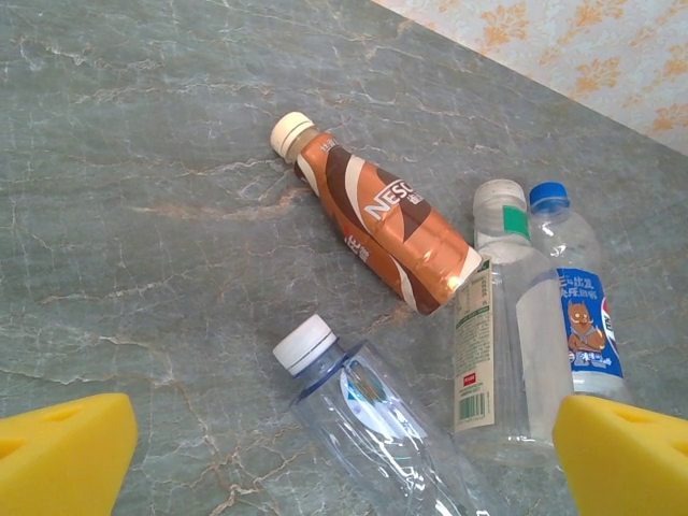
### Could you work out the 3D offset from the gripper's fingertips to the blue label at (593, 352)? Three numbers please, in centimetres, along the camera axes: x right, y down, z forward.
[17.0, 2.8, 18.8]

